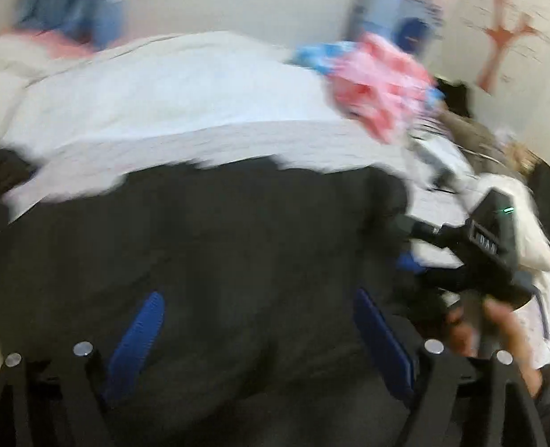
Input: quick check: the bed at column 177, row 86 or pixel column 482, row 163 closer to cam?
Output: the bed at column 177, row 86
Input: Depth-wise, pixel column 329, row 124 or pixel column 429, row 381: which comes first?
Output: pixel column 429, row 381
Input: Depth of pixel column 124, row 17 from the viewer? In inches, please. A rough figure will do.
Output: 21 inches
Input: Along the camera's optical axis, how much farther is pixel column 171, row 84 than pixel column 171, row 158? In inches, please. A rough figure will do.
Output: 4 inches
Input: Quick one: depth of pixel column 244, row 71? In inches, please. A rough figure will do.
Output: 24 inches
